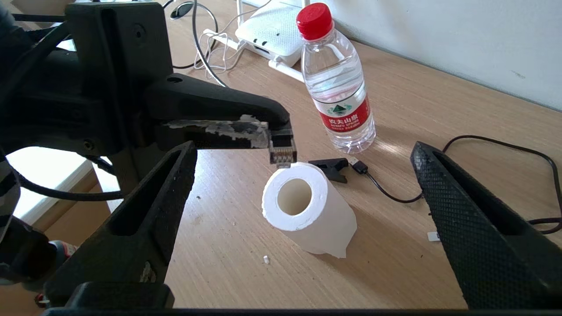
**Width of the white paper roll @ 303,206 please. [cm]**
7.2 centimeters or so.

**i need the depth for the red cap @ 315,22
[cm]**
27.6 centimeters.

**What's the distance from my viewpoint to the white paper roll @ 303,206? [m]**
I'd say 0.300 meters.

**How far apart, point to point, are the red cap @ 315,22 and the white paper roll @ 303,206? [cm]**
That's roughly 18.9 centimeters.

